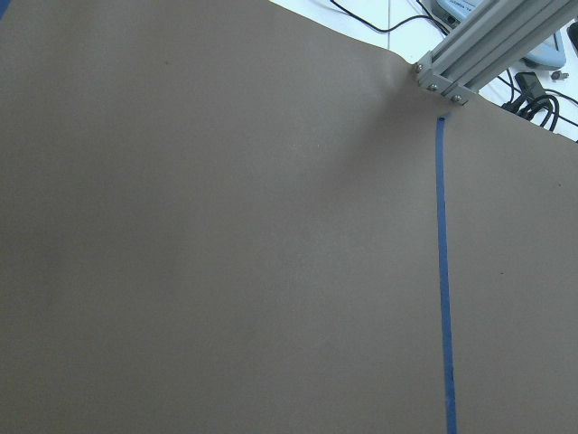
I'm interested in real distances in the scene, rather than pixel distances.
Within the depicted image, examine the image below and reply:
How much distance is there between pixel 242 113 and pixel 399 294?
0.20 m

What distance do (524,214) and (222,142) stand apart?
0.34 meters

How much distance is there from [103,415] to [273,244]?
0.16 metres

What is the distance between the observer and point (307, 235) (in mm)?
338

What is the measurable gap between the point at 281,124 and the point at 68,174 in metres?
0.17

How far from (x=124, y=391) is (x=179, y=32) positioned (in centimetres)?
28.0

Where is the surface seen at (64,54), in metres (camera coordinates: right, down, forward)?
(-0.164, -0.120, 0.306)

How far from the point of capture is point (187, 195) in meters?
0.31

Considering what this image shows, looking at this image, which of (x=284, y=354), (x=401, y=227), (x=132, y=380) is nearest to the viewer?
(x=132, y=380)

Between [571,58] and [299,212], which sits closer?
[299,212]

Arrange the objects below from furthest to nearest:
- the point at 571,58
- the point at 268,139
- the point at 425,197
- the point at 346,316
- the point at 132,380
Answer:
the point at 571,58, the point at 425,197, the point at 268,139, the point at 346,316, the point at 132,380

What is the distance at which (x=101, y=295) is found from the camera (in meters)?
0.26

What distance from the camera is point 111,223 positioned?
0.28 meters

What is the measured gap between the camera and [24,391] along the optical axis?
0.23m

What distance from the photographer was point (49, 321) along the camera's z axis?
246 millimetres

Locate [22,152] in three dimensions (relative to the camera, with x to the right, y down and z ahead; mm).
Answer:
(-173, -44, 272)

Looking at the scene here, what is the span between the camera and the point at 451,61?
423 mm

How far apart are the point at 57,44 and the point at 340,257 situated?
0.27 meters

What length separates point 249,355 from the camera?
287 mm

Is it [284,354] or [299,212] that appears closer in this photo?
[284,354]

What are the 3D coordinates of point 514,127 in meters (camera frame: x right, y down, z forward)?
(0.269, -0.109, 0.502)

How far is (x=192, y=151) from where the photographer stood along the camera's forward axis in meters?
0.32

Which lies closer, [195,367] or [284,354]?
[195,367]
